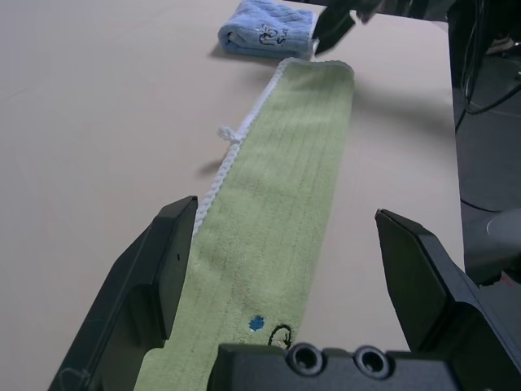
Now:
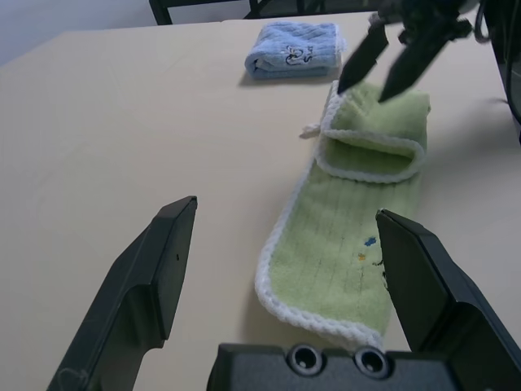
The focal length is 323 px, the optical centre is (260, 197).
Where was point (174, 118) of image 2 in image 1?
[137, 77]
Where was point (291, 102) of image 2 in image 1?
[259, 81]
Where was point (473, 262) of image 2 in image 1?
hidden
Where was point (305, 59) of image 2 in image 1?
[278, 41]
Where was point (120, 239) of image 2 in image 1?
[61, 189]
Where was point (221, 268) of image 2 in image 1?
hidden
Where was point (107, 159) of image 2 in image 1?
[57, 107]
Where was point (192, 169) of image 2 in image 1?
[148, 130]
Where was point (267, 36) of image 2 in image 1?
[245, 10]
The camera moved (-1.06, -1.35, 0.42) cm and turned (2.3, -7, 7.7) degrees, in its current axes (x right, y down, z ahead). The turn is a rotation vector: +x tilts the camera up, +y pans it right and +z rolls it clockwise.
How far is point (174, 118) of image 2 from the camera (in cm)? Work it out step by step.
In image 1: (137, 77)
Lens distortion: small
Corrected for the turn = (137, 77) rotated by (-2.3, 7, -7.7) degrees = (168, 110)
Parallax in y = 110 - 118 = -8 px, too small to triangulate
Estimated depth ≈ 45.6 cm
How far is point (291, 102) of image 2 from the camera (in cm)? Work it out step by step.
In image 1: (259, 81)
Lens distortion: small
Corrected for the turn = (259, 81) rotated by (-2.3, 7, -7.7) degrees = (284, 93)
Parallax in y = 93 - 102 = -9 px, too small to triangulate
Estimated depth ≈ 44.1 cm
